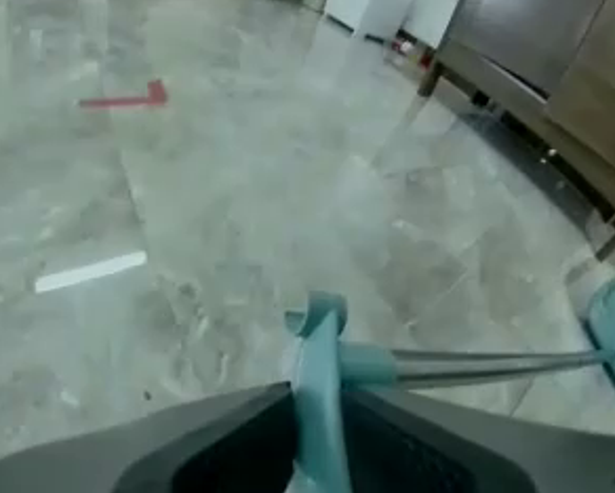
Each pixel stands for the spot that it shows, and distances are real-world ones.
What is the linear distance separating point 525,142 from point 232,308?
54.17 inches

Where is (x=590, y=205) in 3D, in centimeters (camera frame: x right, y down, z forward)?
(111.1, -14.8, 99.0)

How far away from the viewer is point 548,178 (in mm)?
959

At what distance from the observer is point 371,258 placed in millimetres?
421

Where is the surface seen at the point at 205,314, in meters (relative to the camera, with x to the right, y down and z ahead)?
(-0.100, 0.067, 0.302)

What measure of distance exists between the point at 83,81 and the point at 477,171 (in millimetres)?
899

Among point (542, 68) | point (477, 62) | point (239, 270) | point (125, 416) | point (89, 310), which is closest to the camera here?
point (125, 416)

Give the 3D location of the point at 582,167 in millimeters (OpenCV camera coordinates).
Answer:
(728, -201, 666)

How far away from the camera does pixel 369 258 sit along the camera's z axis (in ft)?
1.38

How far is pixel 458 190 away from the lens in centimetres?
63.2

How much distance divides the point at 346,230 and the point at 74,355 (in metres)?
0.35

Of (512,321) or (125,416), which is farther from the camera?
(512,321)

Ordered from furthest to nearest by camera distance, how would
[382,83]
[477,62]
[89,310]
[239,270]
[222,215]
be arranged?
[382,83] > [477,62] > [222,215] > [239,270] > [89,310]

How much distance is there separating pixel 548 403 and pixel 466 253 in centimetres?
26.1

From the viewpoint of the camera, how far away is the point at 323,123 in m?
0.62

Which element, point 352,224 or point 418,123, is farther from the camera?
point 418,123

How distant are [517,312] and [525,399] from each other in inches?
5.76

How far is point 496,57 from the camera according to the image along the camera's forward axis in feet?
2.50

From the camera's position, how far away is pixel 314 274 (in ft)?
1.23

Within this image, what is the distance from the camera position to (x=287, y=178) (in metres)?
0.47

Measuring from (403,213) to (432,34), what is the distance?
4.574ft

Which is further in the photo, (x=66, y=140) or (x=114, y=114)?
(x=114, y=114)

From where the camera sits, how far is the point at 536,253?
23.07 inches
